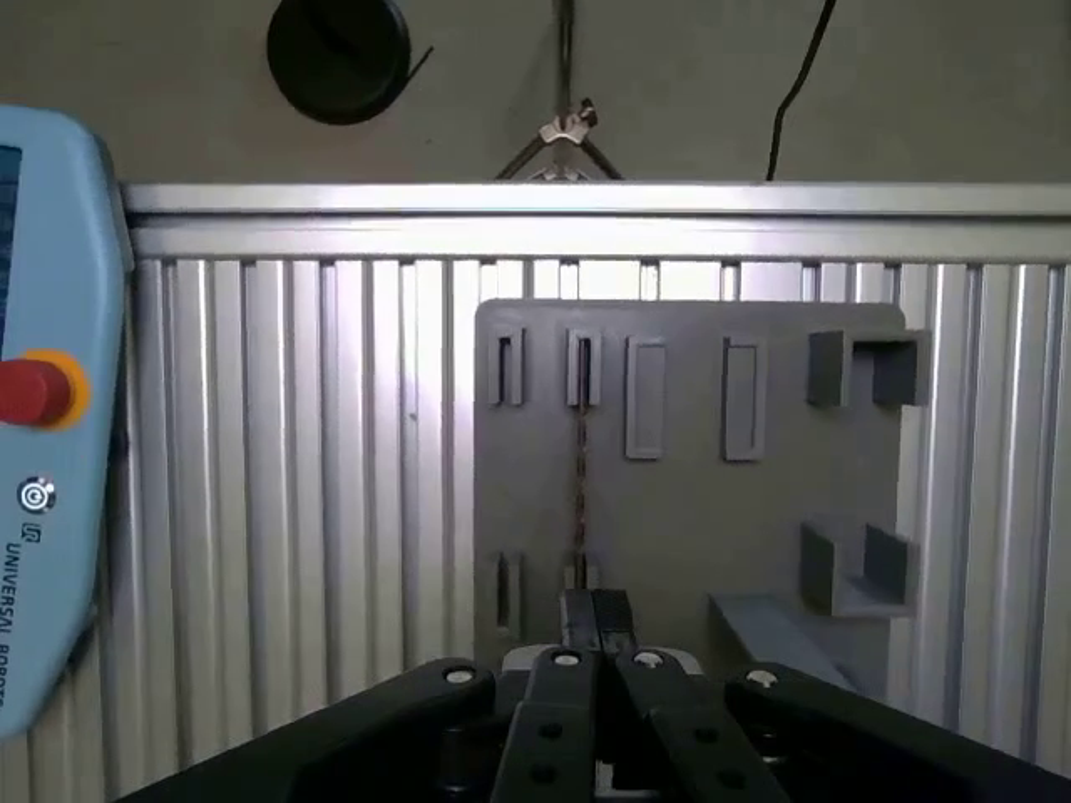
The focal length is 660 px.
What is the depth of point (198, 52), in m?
1.100
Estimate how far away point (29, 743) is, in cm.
34.3
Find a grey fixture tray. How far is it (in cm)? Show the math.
Location: (745, 419)
Edges: (475, 490), (894, 498)
Apparent size = √((894 − 475)² + (498 − 490)²) = 419 px
True size ≈ 20.4 cm
Distance = focal length × true size / apparent size = 660 × 20.4 / 419 = 32.1 cm
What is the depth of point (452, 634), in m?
0.336
